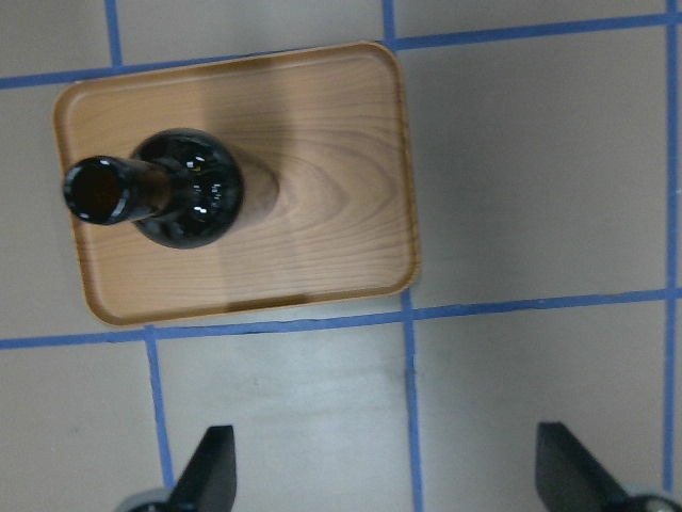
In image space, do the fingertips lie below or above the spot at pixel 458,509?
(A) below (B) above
B

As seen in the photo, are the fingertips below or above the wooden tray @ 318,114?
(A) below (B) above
A

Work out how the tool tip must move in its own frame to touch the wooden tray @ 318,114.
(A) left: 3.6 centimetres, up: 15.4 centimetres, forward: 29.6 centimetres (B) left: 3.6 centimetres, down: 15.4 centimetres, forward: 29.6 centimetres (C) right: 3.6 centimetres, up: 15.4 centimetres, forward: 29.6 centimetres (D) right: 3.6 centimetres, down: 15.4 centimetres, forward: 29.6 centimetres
A

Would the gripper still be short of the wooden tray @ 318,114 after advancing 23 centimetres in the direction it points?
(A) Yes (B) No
A

